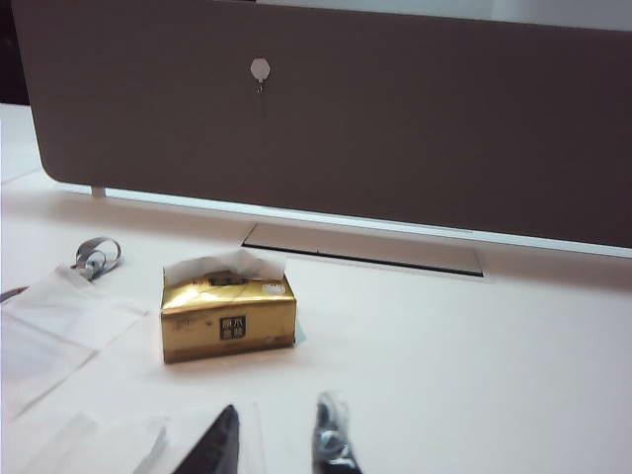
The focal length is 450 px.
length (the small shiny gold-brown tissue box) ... 13 cm
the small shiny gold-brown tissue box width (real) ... 9 cm
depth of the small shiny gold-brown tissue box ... 45 cm
